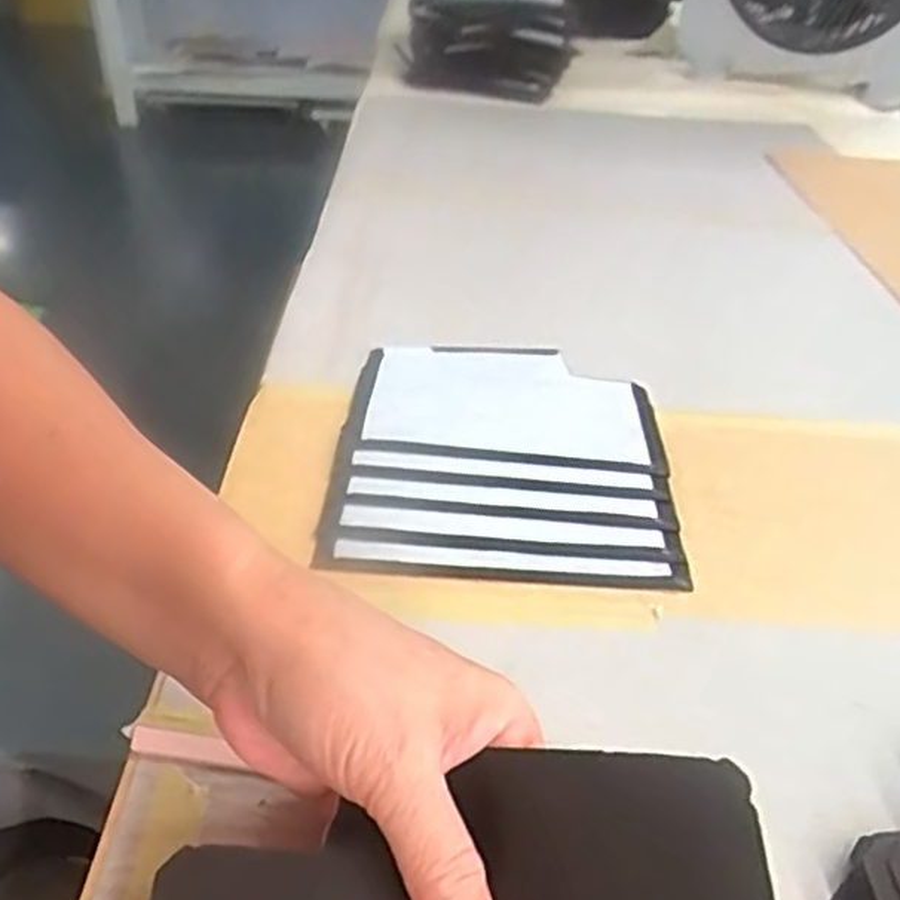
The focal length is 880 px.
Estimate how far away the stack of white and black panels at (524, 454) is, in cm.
47.7
